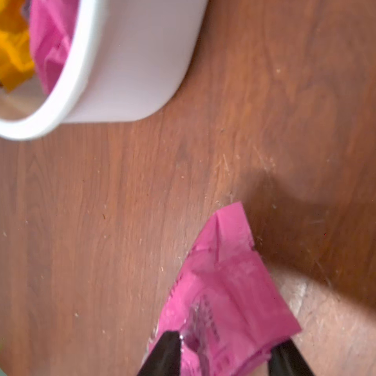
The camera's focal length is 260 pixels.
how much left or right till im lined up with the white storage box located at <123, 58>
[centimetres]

left 3.5 centimetres

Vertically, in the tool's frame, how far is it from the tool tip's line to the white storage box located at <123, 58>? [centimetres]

up 8.7 centimetres

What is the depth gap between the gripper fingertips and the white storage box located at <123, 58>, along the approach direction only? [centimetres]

3.5 centimetres

